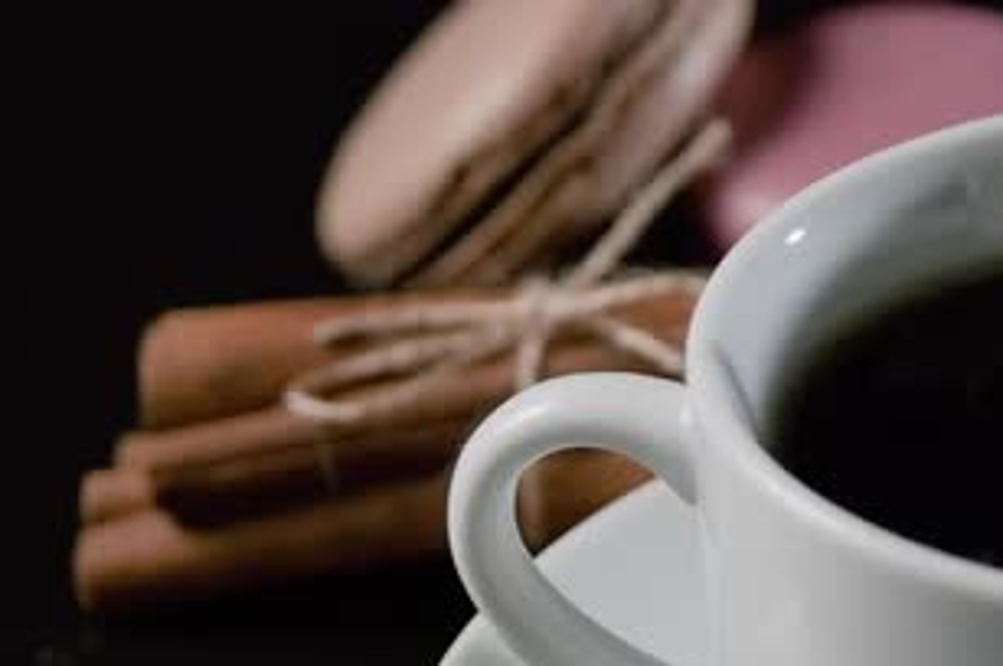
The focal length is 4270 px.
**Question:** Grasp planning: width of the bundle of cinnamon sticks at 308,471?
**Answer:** about 1.3 inches

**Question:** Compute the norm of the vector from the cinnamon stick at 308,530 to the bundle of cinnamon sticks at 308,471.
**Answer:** about 0.3 inches

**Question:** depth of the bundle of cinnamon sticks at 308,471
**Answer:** about 20.5 inches

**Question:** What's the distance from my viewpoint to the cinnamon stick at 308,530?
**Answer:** about 20.5 inches

